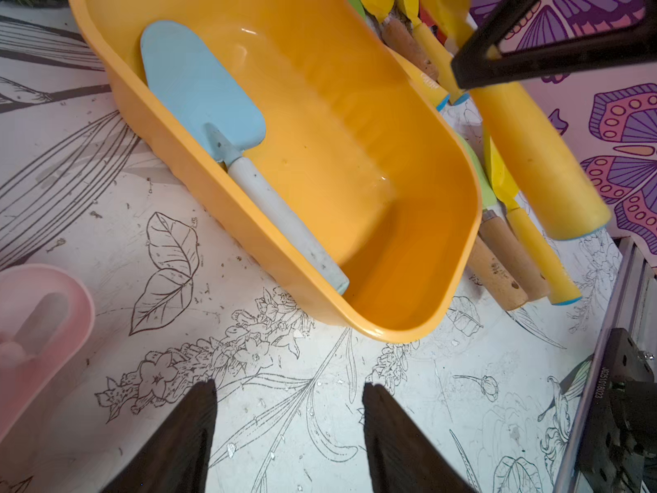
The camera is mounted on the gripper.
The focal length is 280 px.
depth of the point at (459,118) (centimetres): 36.3
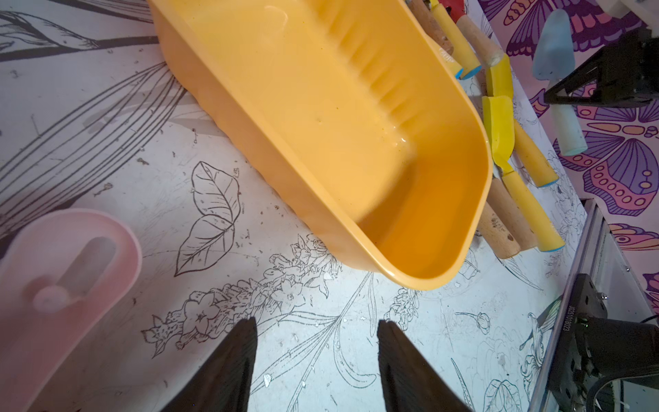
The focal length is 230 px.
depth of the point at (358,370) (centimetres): 16.6
